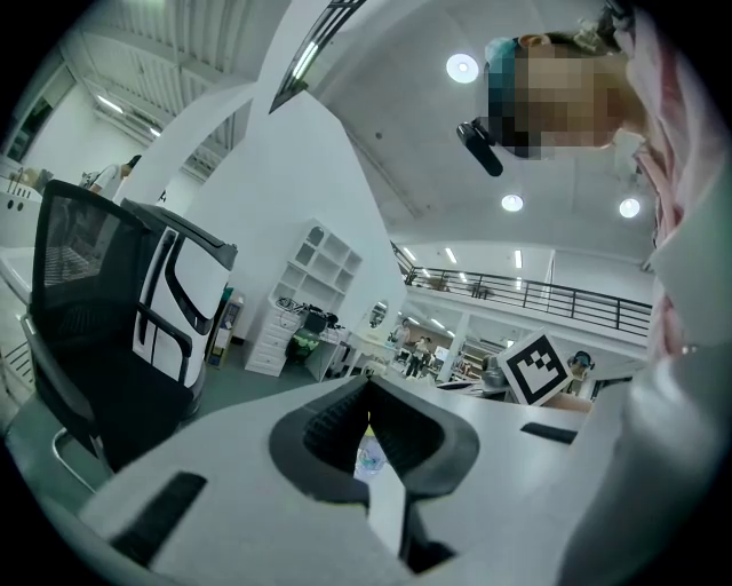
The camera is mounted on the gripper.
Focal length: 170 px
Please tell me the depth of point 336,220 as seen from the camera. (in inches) It's 93.3 in away.
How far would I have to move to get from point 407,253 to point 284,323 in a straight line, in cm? roughly 661.7 cm
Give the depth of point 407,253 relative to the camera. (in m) I'd estimate 7.343 m.
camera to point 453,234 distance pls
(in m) Estimated at 5.560 m.
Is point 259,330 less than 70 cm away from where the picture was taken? No
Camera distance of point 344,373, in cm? The depth is 263.4 cm.
